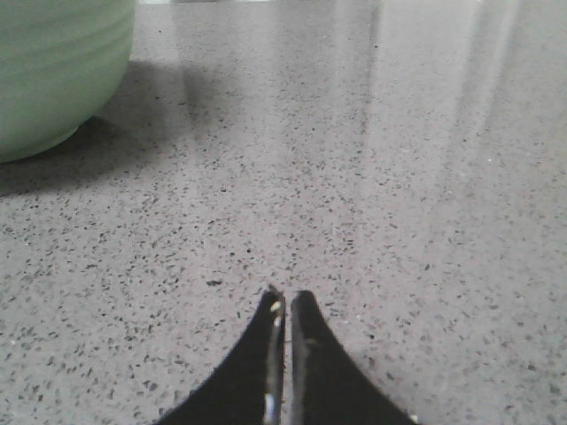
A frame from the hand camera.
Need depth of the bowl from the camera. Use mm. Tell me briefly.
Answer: Looks like 206 mm.
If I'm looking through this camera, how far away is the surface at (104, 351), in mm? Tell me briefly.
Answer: Roughly 153 mm.
